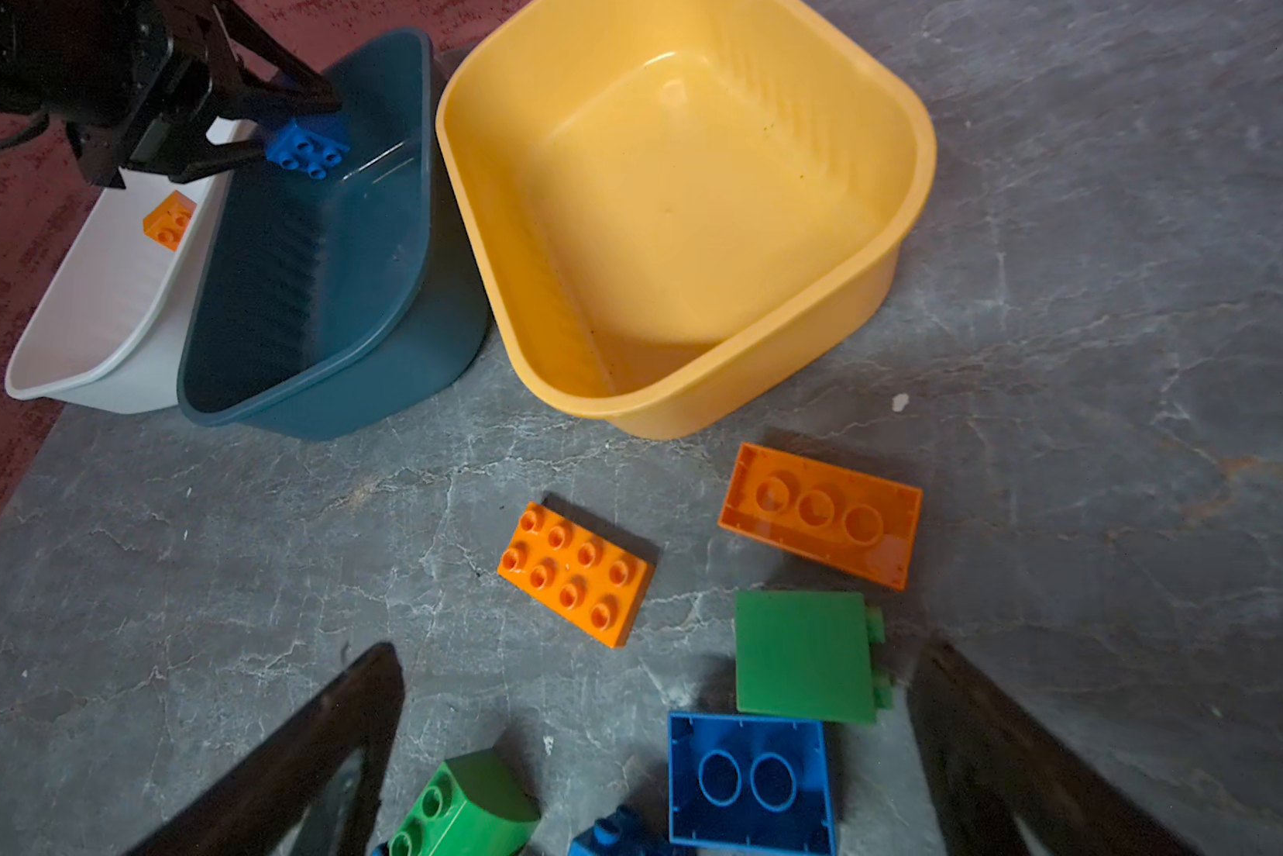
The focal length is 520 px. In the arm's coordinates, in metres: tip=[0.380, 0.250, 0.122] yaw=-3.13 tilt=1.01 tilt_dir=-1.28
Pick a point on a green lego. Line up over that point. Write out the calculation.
Green lego: pixel (805, 634)
Where the gripper would land: (748, 672)
Error right in the image ≈ 0.018 m
Error up in the image ≈ 0.009 m
Image right, in the arm's axes = (cos(yaw), sin(yaw)) = (cos(-3.13), sin(-3.13)) = (-1.000, -0.012)
Image up, in the arm's axes = (-sin(yaw), cos(yaw)) = (0.012, -1.000)
Move = error right · image right + error up · image up = 0.018 · (-1.000, -0.012) + 0.009 · (0.012, -1.000) = (-0.018, -0.009) m
Goal = tip + move = (0.380, 0.250) + (-0.018, -0.009) = (0.362, 0.241) m
Distance to move = √((-0.018)² + (-0.009)²) = 0.02012 m
Lined up before the move (within 0.02 m)? 0.02012 ≥ 0.02, so no
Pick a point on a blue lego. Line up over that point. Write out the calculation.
Blue lego: pixel (748, 767)
Where the gripper would land: (748, 672)
Error right in the image ≈ -0.006 m
Error up in the image ≈ -0.024 m
Image right, in the arm's axes = (cos(yaw), sin(yaw)) = (cos(-3.13), sin(-3.13)) = (-1.000, -0.012)
Image up, in the arm's axes = (-sin(yaw), cos(yaw)) = (0.012, -1.000)
Move = error right · image right + error up · image up = -0.006 · (-1.000, -0.012) + (-0.024) · (0.012, -1.000) = (0.006, 0.024) m
Goal = tip + move = (0.380, 0.250) + (0.006, 0.024) = (0.386, 0.274) m
Distance to move = √(0.006² + 0.024²) = 0.025 m
Lined up before the move (within 0.02 m)? 0.025 ≥ 0.02, so no
